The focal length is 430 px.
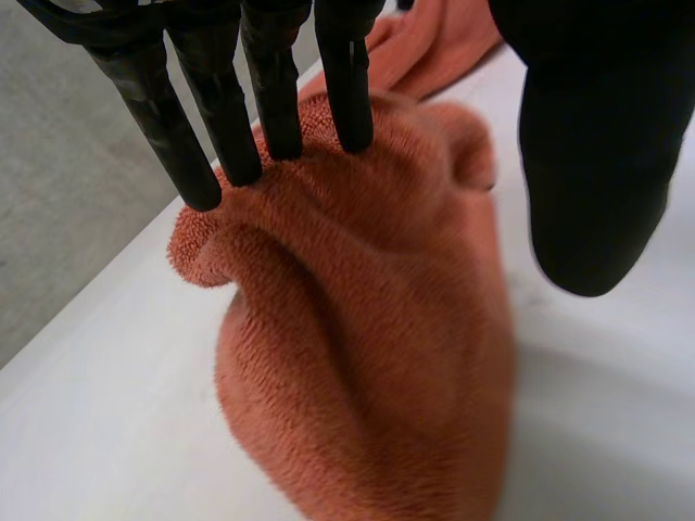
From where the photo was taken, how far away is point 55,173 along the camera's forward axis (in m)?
0.618

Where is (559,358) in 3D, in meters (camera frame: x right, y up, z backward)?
(0.092, -0.041, -0.184)

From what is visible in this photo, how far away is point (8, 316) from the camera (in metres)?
0.608

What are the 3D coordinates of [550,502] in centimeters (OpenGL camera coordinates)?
(7.1, -8.4, -14.9)

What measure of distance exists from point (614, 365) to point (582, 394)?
0.019 meters

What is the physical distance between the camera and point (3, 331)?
0.607m

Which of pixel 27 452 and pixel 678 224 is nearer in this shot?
pixel 678 224

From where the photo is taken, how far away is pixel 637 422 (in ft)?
0.515

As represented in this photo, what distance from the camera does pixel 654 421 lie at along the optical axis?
15.5 cm

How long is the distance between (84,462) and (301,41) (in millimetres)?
801

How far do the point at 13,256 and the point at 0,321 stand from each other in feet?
0.313

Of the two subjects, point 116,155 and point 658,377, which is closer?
point 658,377

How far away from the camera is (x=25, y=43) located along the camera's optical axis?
0.576 metres

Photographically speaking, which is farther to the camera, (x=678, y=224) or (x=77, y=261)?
(x=77, y=261)

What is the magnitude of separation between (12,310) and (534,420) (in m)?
0.711

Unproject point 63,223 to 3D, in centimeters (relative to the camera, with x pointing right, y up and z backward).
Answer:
(-42.6, 6.2, -63.2)

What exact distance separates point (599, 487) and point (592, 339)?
0.061 metres

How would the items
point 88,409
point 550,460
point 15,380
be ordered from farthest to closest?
point 15,380 > point 88,409 > point 550,460

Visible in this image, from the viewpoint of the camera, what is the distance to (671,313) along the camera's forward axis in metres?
0.179

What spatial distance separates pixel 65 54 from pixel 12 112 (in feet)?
0.363

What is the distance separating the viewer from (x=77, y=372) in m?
0.404

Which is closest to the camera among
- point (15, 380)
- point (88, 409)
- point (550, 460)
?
point (550, 460)

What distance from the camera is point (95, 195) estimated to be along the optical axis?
25.72 inches
